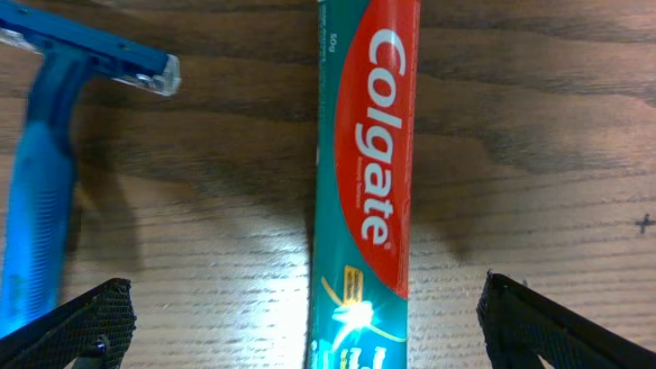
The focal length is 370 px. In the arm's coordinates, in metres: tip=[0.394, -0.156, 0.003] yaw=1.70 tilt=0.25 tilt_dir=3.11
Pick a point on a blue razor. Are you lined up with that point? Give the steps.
Blue razor: at (85, 53)
Where the gripper would land: (295, 276)
Error right in the image ≈ -0.047 m
Error up in the image ≈ 0.061 m
Image right, in the arm's axes = (cos(yaw), sin(yaw)) = (cos(1.70), sin(1.70)) = (-0.129, 0.992)
Image up, in the arm's axes = (-sin(yaw), cos(yaw)) = (-0.992, -0.129)
Move = error right × image right + error up × image up = -0.047 × (-0.129, 0.992) + 0.061 × (-0.992, -0.129) = (-0.054, -0.054) m
Goal = tip + move = (0.394, -0.156) + (-0.054, -0.054) = (0.340, -0.210) m
Distance to move = √((-0.054)² + (-0.054)²) = 0.076 m
Lined up (within 0.02 m)? 0.076 ≥ 0.02, so no
